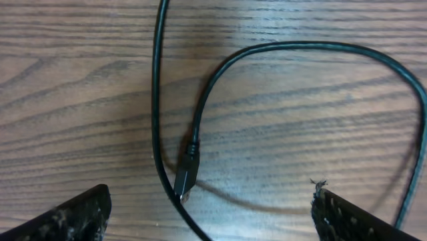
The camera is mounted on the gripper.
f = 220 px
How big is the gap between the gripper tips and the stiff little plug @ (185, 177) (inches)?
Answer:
About 1.8 inches.
